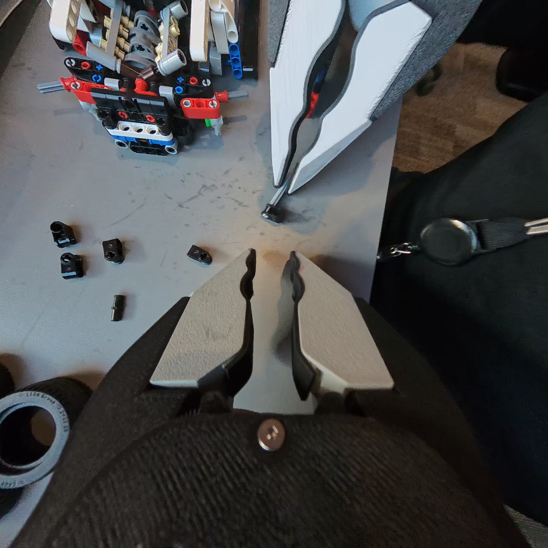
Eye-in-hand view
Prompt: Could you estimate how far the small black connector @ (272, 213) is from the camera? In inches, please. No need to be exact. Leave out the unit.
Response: 6

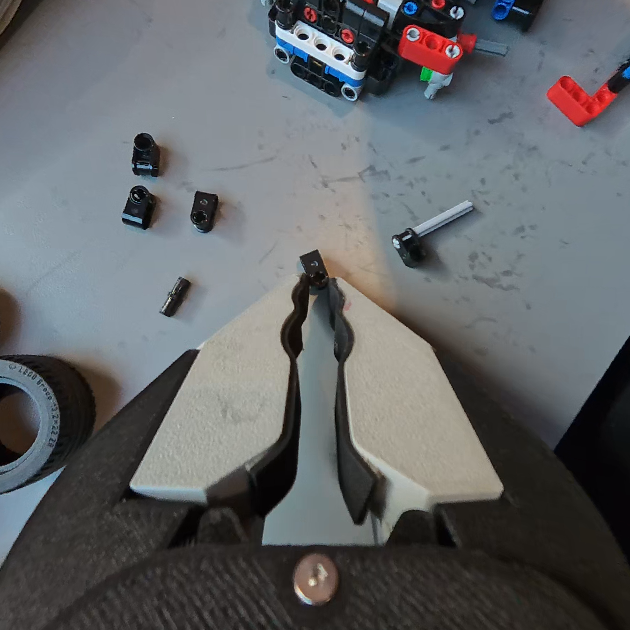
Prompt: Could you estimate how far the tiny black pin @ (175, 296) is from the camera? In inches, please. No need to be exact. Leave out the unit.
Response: 6

